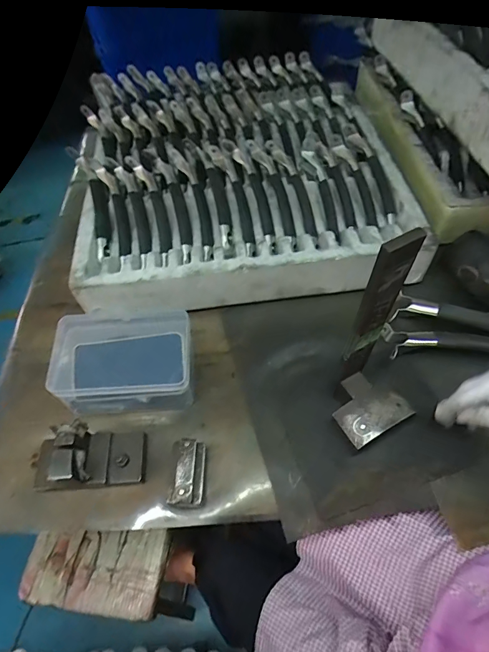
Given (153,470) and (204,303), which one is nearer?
(153,470)

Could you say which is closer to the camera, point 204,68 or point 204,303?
point 204,303

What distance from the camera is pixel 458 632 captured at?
1.235 feet

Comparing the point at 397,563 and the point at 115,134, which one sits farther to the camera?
the point at 115,134

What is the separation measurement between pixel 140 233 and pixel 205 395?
0.29 metres

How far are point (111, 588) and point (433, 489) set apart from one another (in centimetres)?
65.3

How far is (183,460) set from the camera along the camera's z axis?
0.44 metres

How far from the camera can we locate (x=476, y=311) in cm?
57.9

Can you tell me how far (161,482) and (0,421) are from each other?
255 mm

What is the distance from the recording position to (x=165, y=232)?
62.8 cm

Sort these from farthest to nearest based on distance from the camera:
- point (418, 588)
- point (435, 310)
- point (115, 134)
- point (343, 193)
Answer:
point (115, 134), point (343, 193), point (435, 310), point (418, 588)

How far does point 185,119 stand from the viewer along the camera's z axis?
29.06 inches

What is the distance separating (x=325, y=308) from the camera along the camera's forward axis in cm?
64.5

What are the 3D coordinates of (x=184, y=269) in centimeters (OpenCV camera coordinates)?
(-8.7, -8.2, 55.5)

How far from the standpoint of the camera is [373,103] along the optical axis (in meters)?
0.82

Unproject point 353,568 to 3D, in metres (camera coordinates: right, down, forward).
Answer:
(0.140, 0.311, 0.489)

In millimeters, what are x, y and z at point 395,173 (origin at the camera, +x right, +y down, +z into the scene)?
(260, -263, 660)

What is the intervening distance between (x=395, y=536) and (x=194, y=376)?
13.21 inches

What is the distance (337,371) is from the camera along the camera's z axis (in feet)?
1.72

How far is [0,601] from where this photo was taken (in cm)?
123.6

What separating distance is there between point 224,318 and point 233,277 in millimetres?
90

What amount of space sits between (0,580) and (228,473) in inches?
50.26

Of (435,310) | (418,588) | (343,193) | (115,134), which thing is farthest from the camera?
(115,134)
